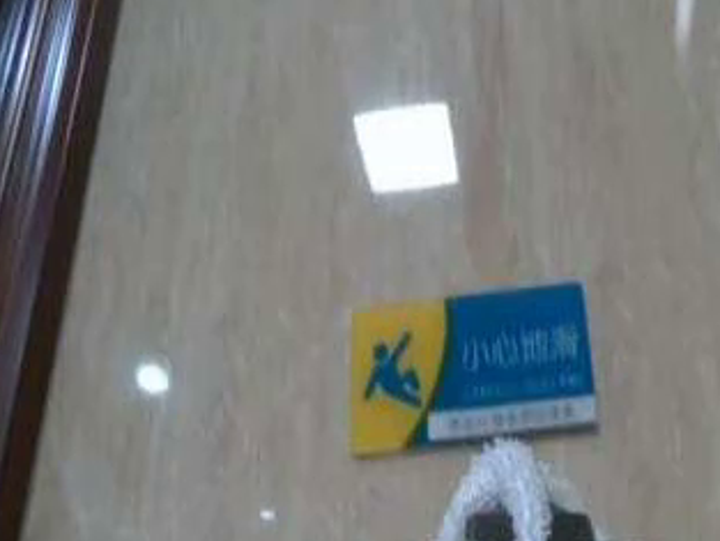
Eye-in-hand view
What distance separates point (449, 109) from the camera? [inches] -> 17.7 in
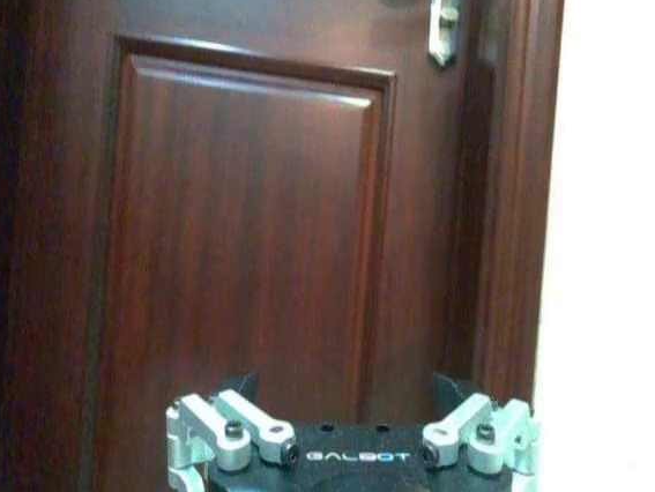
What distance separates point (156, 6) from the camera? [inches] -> 23.1 in
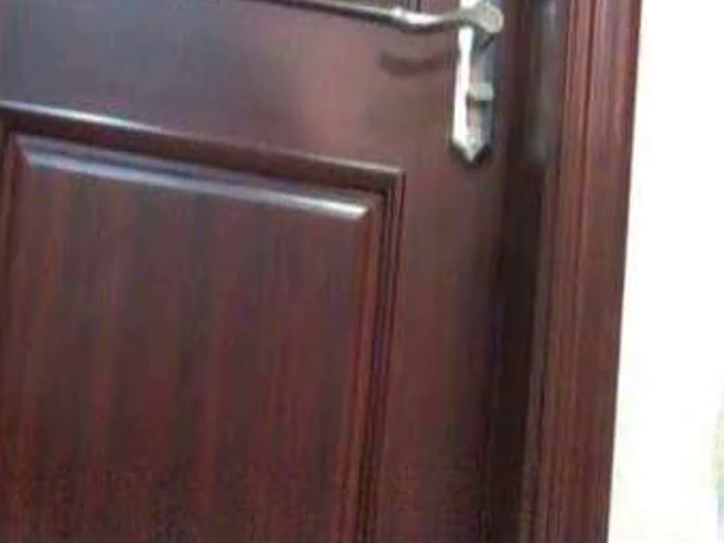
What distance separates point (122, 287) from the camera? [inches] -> 28.1 in
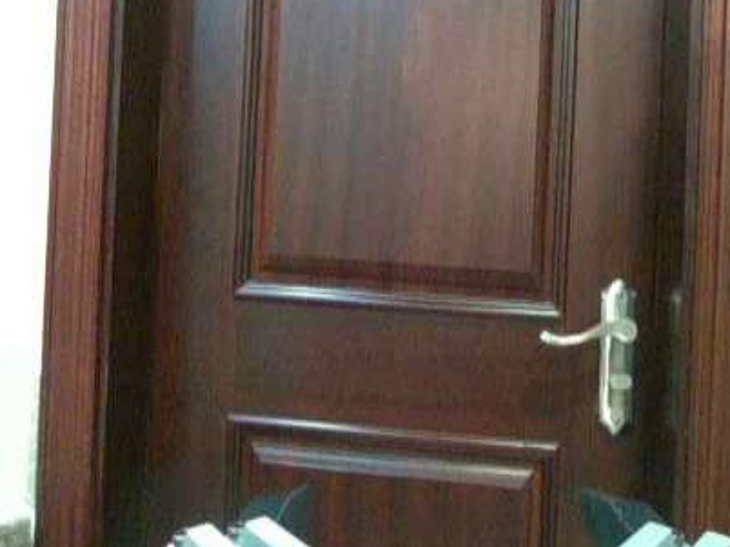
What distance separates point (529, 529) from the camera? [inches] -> 29.7 in
